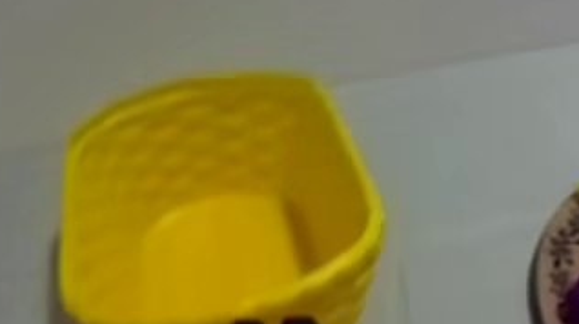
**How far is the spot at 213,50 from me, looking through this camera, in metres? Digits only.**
0.680

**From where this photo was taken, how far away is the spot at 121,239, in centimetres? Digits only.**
51.6

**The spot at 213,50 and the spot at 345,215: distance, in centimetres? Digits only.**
28.8

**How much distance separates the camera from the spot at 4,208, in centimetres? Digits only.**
62.3

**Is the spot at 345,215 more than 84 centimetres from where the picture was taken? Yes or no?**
no

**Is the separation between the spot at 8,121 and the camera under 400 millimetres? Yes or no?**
no

